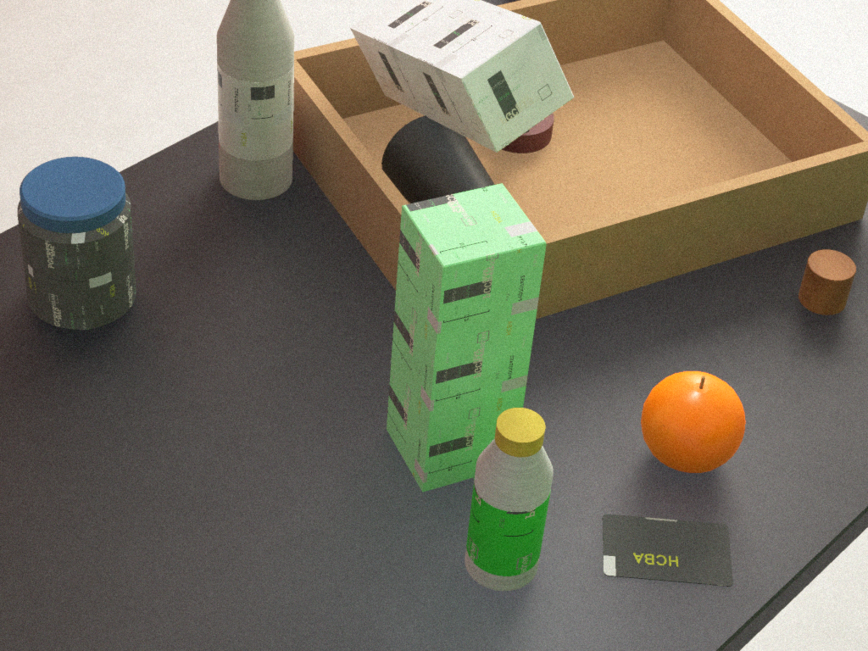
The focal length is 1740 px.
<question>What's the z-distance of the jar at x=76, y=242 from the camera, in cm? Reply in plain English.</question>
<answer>It's about 123 centimetres away.</answer>
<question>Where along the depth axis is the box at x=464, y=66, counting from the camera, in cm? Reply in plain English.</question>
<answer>I'd estimate 127 centimetres.</answer>
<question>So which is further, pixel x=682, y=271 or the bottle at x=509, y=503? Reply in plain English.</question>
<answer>Pixel x=682, y=271 is the more distant one.</answer>
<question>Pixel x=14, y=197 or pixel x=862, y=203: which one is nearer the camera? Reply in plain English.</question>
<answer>Pixel x=862, y=203 is nearer the lens.</answer>
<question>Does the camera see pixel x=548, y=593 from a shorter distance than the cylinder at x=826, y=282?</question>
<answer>yes</answer>
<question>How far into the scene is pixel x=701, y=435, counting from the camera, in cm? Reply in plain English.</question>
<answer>Pixel x=701, y=435 sits about 118 centimetres away.</answer>
